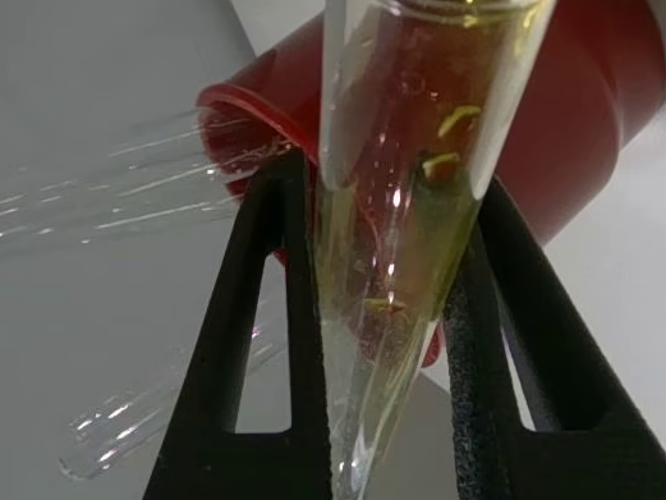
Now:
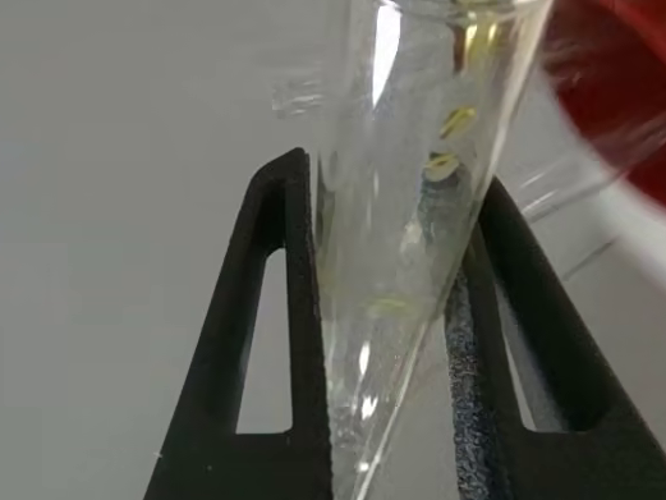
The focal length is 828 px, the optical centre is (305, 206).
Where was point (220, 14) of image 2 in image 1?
out of view
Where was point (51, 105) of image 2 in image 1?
out of view
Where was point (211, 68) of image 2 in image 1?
out of view
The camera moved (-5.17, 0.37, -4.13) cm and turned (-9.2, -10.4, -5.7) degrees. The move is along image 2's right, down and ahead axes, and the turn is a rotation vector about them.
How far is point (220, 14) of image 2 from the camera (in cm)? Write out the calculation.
Same point in image 1: out of view, so can't triangulate
Estimated depth ~ 39.3 cm
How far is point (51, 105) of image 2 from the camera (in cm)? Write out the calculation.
Same point in image 1: out of view, so can't triangulate
Estimated depth ~ 38.4 cm
